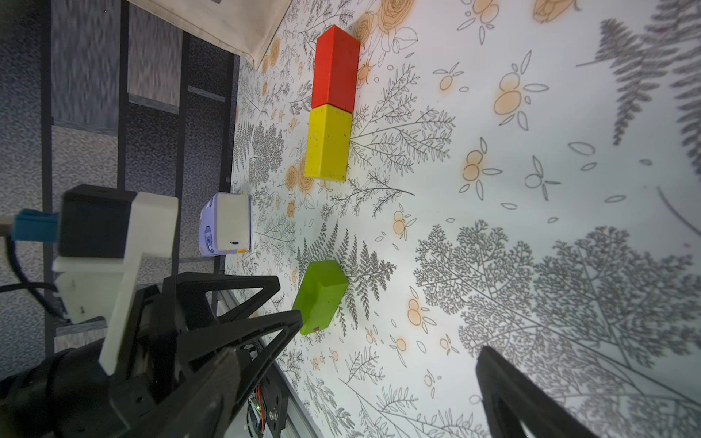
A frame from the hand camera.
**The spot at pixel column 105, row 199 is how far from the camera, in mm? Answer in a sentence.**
In camera coordinates, the spot at pixel column 105, row 199 has a depth of 123mm.

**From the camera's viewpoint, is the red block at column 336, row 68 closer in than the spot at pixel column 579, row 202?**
no

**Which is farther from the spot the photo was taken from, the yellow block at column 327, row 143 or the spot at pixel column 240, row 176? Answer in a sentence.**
Of the yellow block at column 327, row 143 and the spot at pixel column 240, row 176, the more remote from the camera is the spot at pixel column 240, row 176.

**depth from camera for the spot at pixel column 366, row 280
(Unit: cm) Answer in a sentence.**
In this image, the depth of the spot at pixel column 366, row 280 is roughly 20.7cm.

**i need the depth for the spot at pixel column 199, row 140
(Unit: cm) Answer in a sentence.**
Measured from the camera, the spot at pixel column 199, row 140 is 55.9cm away.

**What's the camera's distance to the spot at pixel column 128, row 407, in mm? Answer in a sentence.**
From where the picture was taken, the spot at pixel column 128, row 407 is about 124mm away.

